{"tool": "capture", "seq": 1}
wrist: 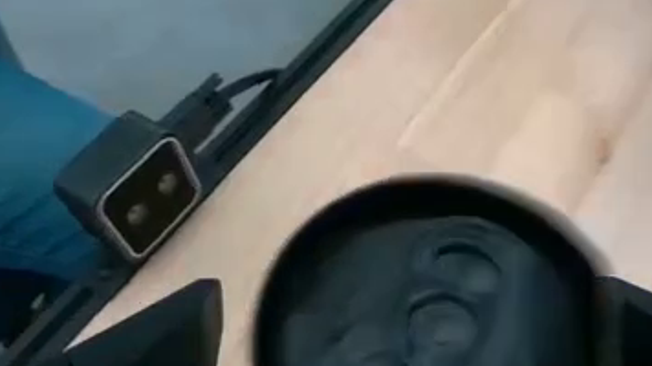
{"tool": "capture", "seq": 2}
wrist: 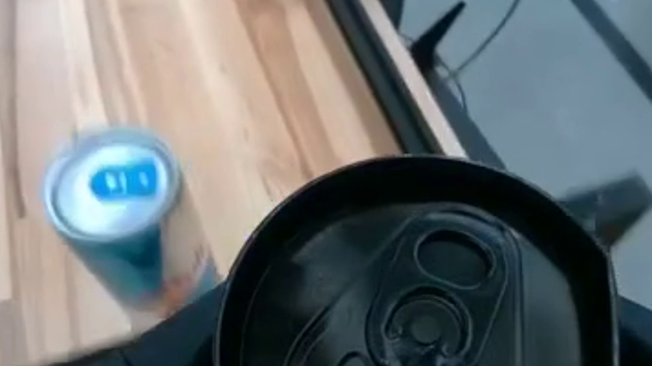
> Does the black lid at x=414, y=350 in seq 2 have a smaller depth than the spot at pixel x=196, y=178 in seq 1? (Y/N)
Y
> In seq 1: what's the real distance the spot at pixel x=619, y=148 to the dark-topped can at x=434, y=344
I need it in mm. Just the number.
229
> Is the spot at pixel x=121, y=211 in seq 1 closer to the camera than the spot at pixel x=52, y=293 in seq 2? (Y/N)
Y
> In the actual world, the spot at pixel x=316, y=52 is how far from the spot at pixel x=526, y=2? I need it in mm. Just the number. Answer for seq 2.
1439
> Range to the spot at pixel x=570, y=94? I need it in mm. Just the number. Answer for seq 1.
303
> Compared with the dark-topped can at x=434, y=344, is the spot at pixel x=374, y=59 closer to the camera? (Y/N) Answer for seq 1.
N
